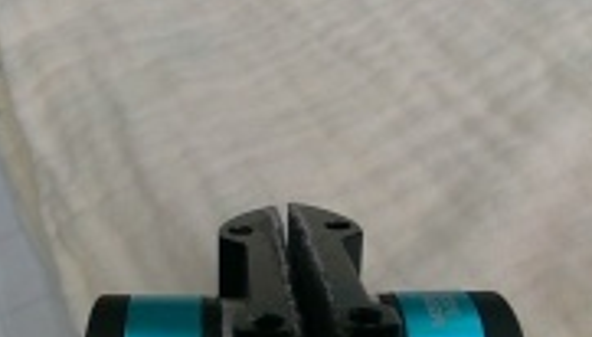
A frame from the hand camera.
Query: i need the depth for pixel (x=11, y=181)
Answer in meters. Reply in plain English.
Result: The distance from the camera to pixel (x=11, y=181) is 0.164 m.
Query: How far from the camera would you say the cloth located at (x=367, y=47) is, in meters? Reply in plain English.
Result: Looking through the camera, the cloth located at (x=367, y=47) is about 0.188 m away.
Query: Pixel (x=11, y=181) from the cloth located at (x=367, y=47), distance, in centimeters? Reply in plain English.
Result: The distance separating pixel (x=11, y=181) and the cloth located at (x=367, y=47) is roughly 9.5 cm.
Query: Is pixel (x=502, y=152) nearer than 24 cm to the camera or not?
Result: Yes.
